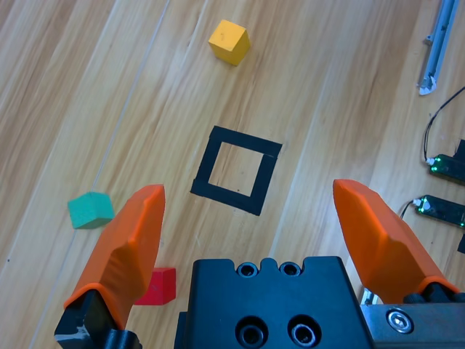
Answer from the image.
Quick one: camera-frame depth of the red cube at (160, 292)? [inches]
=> 13.6
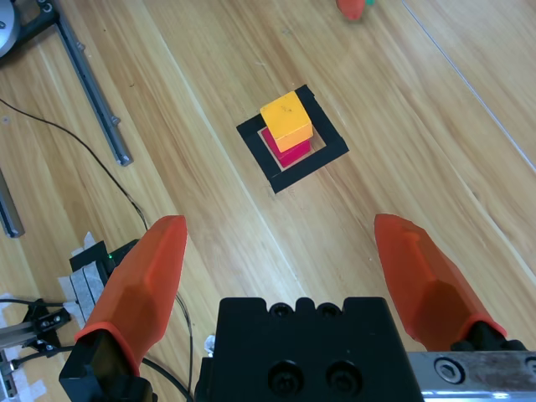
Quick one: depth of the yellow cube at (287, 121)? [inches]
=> 12.8
